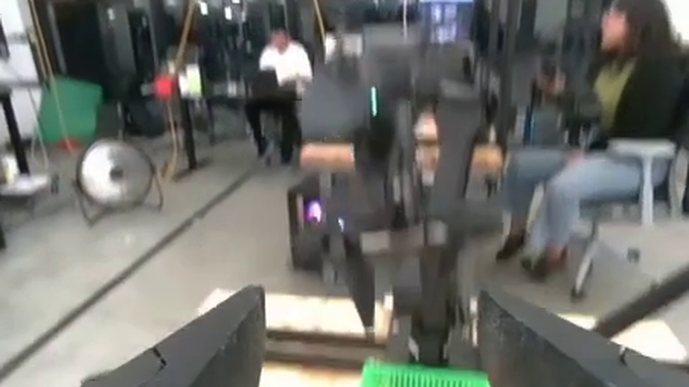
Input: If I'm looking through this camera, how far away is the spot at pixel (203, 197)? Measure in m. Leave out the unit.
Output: 4.04
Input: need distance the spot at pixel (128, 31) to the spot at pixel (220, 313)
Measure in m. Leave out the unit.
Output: 5.59
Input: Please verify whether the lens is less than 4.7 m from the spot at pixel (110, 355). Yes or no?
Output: Yes
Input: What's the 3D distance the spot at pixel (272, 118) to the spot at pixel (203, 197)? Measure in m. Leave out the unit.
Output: 1.02
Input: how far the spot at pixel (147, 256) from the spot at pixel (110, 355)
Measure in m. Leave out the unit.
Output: 1.00
